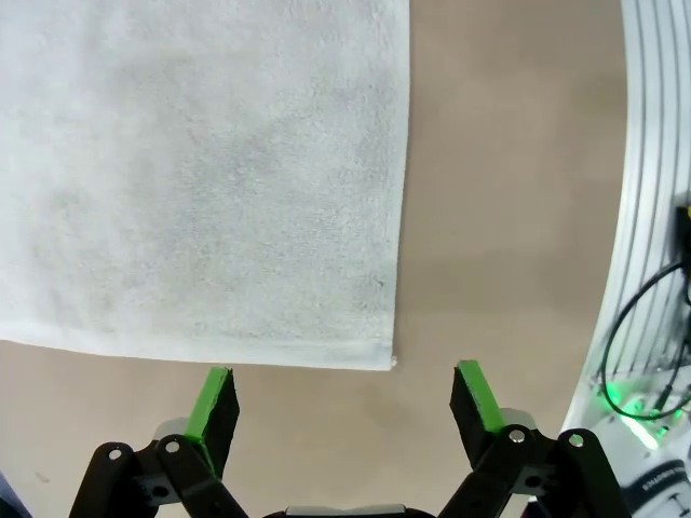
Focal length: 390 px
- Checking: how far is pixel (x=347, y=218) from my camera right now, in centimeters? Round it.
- roughly 20 cm
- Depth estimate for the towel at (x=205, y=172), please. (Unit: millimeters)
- roughly 192 mm
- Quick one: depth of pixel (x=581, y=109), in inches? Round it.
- roughly 7 in
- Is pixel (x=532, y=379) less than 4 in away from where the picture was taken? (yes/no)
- no
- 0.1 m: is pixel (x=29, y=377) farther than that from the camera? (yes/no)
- yes
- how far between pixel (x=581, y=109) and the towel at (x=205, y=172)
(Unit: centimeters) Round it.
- roughly 21 cm
